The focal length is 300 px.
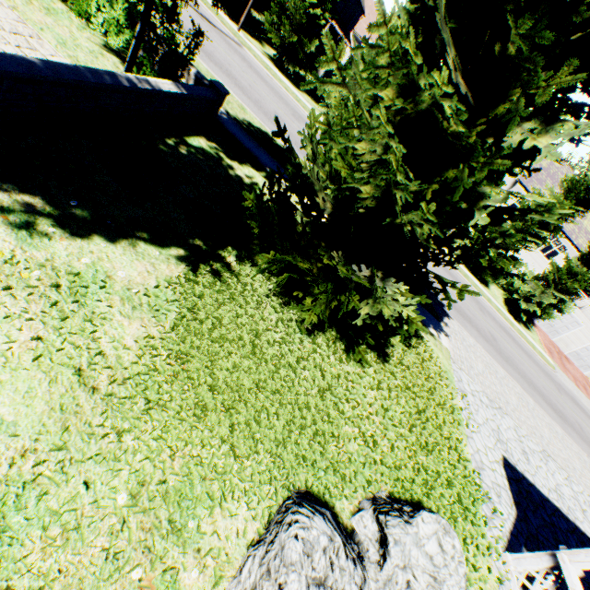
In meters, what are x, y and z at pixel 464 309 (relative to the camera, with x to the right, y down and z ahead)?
(8.98, 0.76, 15.66)

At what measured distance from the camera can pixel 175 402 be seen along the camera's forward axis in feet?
11.5

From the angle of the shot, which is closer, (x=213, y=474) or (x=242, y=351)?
(x=213, y=474)

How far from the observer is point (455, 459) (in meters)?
6.71

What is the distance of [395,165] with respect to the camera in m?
3.53

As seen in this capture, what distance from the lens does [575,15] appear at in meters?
2.67

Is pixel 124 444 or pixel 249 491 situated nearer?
pixel 124 444

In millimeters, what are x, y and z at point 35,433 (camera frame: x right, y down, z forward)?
(-2282, 1220, 2594)

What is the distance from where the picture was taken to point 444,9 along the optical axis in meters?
3.22

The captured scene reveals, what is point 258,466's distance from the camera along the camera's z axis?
3.70 meters

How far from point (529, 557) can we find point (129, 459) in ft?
23.8

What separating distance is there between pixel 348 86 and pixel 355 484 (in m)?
5.84

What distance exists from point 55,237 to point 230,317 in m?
2.50

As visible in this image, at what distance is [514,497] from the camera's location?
745 centimetres

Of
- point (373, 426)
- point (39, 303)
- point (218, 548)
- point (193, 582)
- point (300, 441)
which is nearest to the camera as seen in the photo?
point (193, 582)

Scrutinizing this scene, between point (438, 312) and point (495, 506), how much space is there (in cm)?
714

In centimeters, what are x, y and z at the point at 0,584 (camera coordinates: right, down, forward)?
(-205, 201, 205)

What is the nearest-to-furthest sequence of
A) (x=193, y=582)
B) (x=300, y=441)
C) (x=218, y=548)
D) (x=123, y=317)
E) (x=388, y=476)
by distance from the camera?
(x=193, y=582)
(x=218, y=548)
(x=123, y=317)
(x=300, y=441)
(x=388, y=476)

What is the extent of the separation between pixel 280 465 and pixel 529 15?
18.2 feet

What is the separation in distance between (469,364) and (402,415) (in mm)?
6365

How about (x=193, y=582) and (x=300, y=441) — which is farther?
(x=300, y=441)

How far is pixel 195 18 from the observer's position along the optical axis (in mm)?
14852

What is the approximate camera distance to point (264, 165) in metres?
9.23
